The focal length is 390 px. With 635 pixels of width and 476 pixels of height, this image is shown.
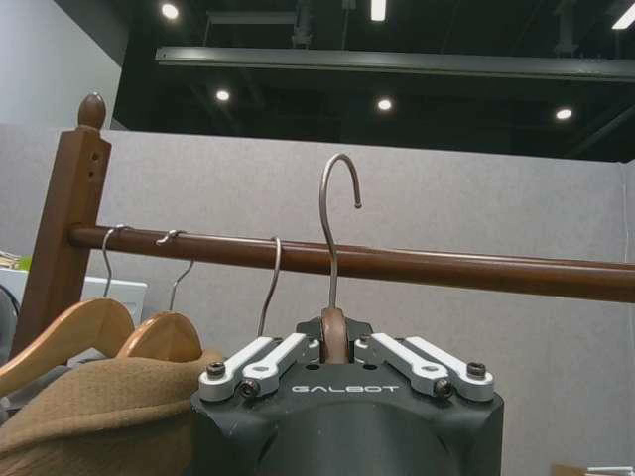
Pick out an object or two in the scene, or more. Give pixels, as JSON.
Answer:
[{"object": "wooden hanger", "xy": [335, 335]}, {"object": "metal hook", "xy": [323, 210]}, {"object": "bar", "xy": [445, 268]}]

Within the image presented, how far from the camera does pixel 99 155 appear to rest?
1.305ft
